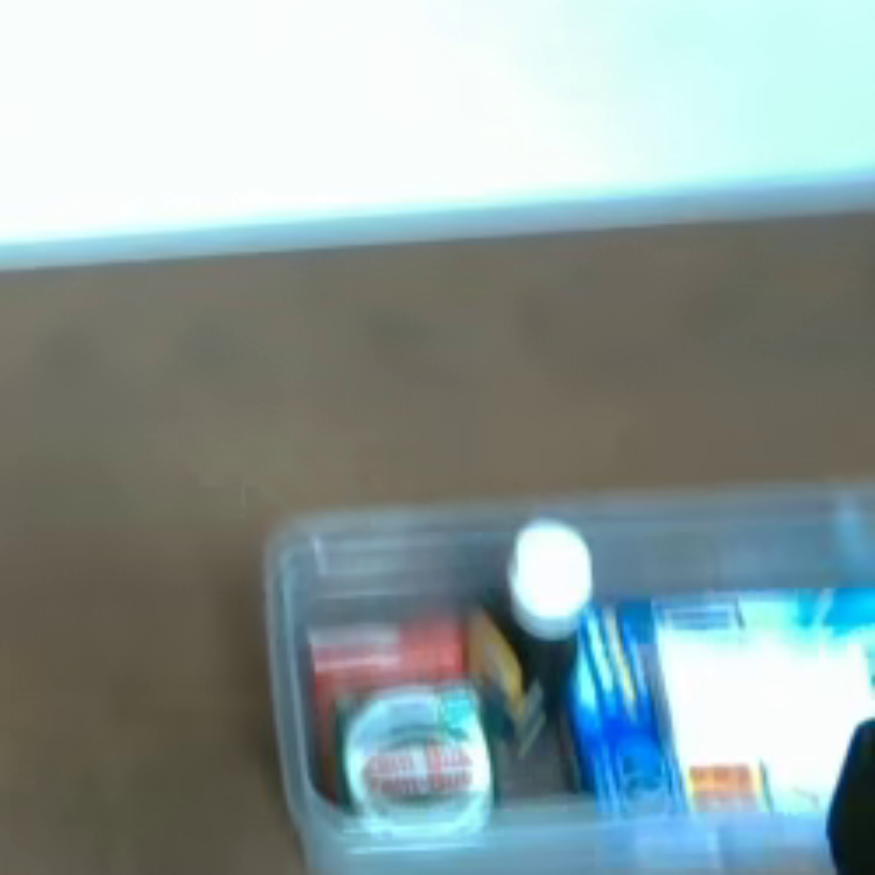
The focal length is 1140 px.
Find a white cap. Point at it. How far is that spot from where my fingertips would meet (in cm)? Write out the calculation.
Where the fingertips would meet: at (257, 783), depth ~ 9.5 cm
White cap: at (551, 568), depth ~ 45.0 cm
Forward = object depth - fingertip depth = 45.0 - 9.5 = 35.5 cm
Right of the fingertips ~ 11.3 cm
Down from the fingertips ~ 4.1 cm
Total distance = sqrt(forward**2 + right**2 + down**2) = sqrt(35.5**2 + 11.3**2 + 4.1**2) = 37.5 cm
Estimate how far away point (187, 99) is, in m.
0.673
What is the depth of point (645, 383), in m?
0.682
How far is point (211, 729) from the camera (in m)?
0.528
